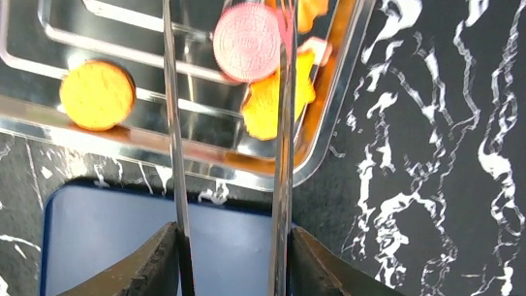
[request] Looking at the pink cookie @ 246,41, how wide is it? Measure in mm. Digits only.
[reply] 41
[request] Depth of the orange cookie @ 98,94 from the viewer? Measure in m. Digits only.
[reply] 0.24
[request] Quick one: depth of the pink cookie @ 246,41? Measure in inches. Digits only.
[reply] 9
